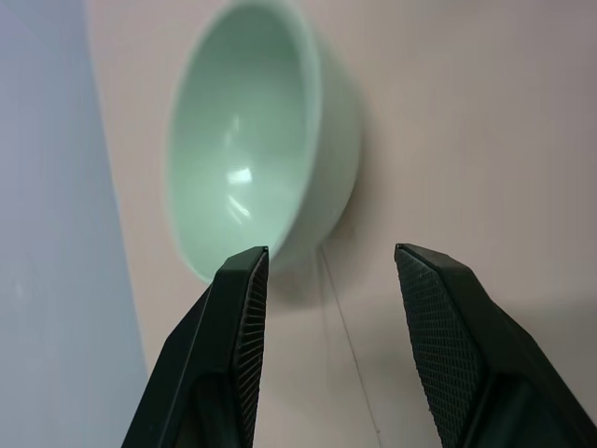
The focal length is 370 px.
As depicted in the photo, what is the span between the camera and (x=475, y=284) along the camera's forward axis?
0.07 metres

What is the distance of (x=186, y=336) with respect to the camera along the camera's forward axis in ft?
0.22

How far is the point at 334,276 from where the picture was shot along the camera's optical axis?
0.723ft

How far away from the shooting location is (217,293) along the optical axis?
7.2cm

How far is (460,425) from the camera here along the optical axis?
0.06m

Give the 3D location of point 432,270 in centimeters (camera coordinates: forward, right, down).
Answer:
(7.6, 2.8, 0.9)

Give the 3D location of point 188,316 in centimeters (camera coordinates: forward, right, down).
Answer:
(7.1, -2.1, 1.8)

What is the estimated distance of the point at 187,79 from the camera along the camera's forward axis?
22.8 cm

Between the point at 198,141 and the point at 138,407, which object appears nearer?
the point at 138,407

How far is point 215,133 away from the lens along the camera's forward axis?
0.802 ft

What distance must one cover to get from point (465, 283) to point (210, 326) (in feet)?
0.16

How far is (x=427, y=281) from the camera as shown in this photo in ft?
0.26

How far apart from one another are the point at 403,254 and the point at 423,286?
0.02 metres

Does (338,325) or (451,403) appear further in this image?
(338,325)

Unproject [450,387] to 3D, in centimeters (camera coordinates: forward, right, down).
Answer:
(6.8, 2.8, 3.1)

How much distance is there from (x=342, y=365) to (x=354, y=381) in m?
0.01

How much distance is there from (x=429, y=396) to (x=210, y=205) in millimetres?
193

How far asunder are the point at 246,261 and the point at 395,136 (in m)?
0.12

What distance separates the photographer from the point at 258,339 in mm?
77

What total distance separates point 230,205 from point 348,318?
0.10 m
